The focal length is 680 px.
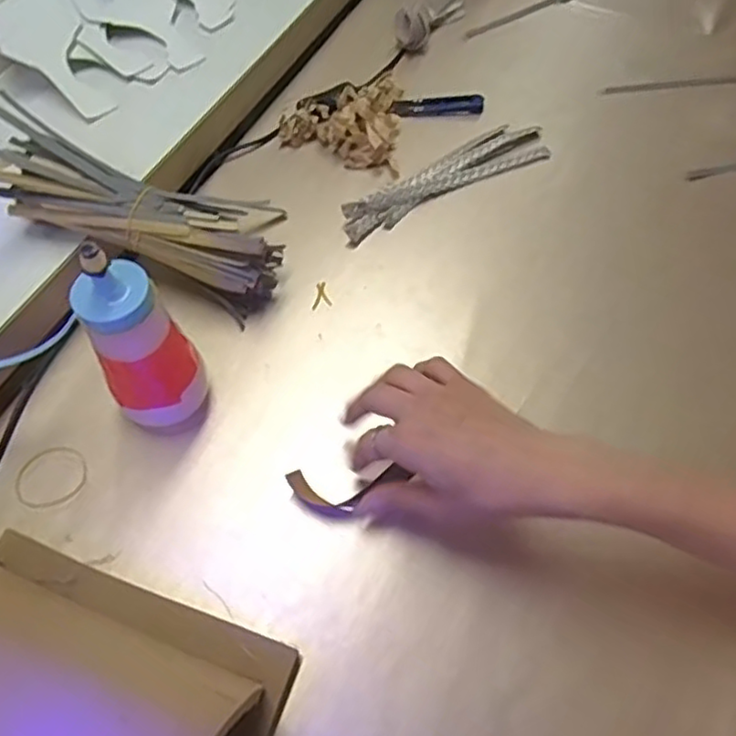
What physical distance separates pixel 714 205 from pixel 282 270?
1.262ft

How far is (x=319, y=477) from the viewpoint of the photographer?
0.466 meters

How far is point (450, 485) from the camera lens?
1.233 ft

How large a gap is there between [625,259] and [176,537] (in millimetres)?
409

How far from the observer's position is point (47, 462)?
18.62 inches

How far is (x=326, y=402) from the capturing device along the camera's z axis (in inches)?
19.70

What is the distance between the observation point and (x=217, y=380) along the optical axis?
50.5 centimetres

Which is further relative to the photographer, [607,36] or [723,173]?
[607,36]

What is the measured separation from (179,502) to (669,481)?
0.303 m

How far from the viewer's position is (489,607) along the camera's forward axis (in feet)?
1.385

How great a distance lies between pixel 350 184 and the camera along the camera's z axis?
1.989 feet

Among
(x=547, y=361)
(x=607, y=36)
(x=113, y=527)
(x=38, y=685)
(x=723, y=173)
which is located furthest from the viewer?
(x=607, y=36)

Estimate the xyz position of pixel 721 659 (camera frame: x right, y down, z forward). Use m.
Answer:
(0.212, 0.175, 0.406)

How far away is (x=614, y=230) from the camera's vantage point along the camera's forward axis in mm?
572

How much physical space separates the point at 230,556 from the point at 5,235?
0.314m

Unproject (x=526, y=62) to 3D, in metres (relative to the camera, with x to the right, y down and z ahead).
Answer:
(0.159, -0.308, 0.679)

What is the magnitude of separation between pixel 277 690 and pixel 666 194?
1.675 feet

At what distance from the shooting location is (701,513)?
0.354m

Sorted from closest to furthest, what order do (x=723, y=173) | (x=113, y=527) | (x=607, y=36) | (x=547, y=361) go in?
(x=113, y=527) < (x=547, y=361) < (x=723, y=173) < (x=607, y=36)

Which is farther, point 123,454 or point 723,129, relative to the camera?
point 723,129

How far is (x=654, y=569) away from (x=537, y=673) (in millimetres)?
105

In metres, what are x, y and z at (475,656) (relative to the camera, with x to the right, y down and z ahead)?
(0.064, 0.173, 0.406)

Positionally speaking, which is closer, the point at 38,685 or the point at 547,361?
the point at 38,685
